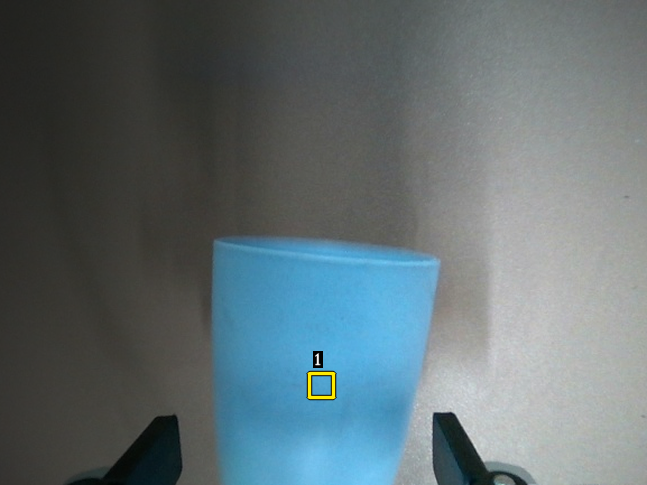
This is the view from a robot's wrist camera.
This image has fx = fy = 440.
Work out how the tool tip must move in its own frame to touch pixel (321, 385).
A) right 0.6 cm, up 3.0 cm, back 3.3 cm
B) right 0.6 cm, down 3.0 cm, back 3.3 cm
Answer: A
